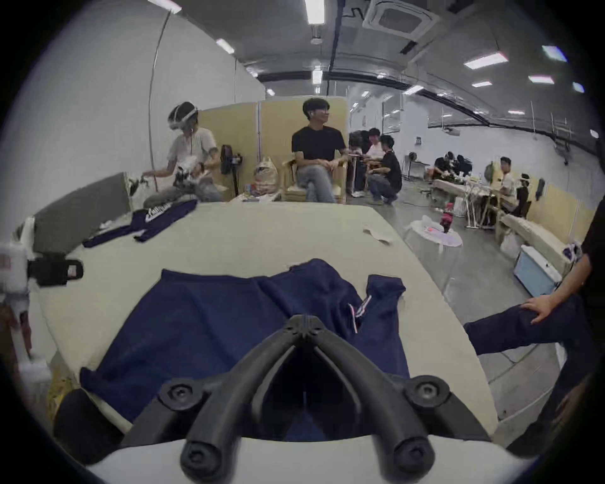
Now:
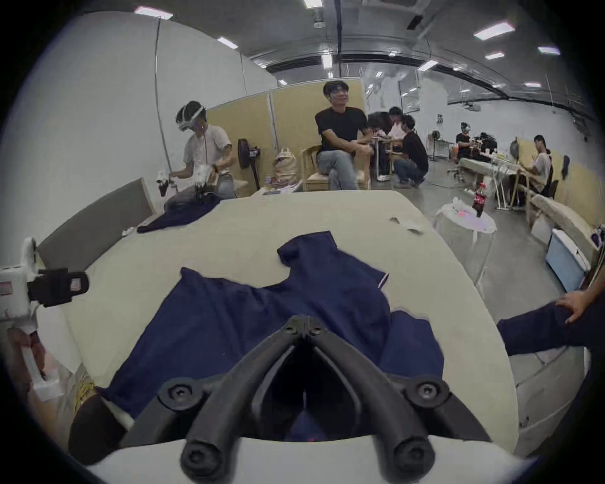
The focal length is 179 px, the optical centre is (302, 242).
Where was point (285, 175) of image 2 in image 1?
[264, 184]
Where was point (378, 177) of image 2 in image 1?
[353, 193]
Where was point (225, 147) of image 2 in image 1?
[210, 150]
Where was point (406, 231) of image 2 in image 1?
[377, 242]
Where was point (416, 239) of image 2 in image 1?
[386, 249]
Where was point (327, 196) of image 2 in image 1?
[305, 207]
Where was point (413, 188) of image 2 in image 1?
[385, 205]
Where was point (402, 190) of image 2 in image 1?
[375, 206]
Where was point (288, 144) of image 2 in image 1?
[270, 154]
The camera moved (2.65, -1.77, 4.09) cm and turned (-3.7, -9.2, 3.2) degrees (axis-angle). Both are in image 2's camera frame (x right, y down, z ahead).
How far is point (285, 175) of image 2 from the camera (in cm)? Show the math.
In image 1: (264, 184)
Lens distortion: small
With the camera's turn undone = (264, 184) rotated by (3.7, 9.2, -3.2) degrees = (289, 174)
Shift in x = 289 - 285 = 4 px, too small to triangulate
Estimated depth ≈ 177.6 cm
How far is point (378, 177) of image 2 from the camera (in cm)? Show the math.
In image 1: (353, 193)
Lens distortion: too large to triangulate
Estimated depth ≈ 279.2 cm
